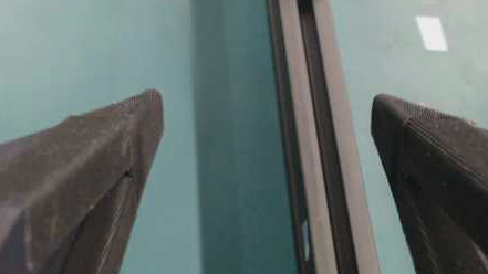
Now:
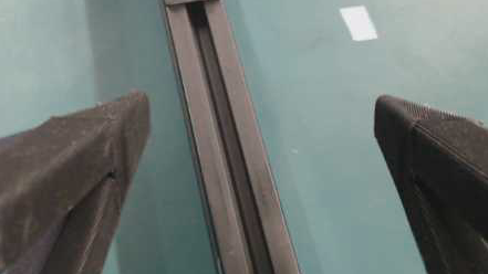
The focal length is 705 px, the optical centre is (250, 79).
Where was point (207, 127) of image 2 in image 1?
[306, 105]
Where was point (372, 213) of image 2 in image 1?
hidden
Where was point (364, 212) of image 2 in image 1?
hidden
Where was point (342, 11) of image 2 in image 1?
[419, 20]
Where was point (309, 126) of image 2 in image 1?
hidden
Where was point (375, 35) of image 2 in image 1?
[445, 47]
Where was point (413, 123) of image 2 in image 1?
on the gripper
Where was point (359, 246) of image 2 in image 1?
hidden
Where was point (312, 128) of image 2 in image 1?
hidden
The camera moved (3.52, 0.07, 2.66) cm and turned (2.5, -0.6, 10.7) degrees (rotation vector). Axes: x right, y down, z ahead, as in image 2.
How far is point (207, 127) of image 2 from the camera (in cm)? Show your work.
Same point in image 1: (306, 105)
Lens distortion: small
Corrected for the turn = (306, 105) rotated by (-2.5, 0.6, -10.7) degrees = (320, 124)
Parallax in x = 320 - 207 = 113 px
Pixels from centre = 320 - 250 = 70 px
Depth = (focal length * move right - pixels from centre * move ahead) / parallax = (705 * 3.52 - 70 * 2.66) / 113 = (2481.6 - 186.2) / 113 = 2295.4 / 113 = 20.3 cm
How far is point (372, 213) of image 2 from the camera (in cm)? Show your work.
Same point in image 1: hidden, so can't triangulate
Estimated depth: about 22.9 cm
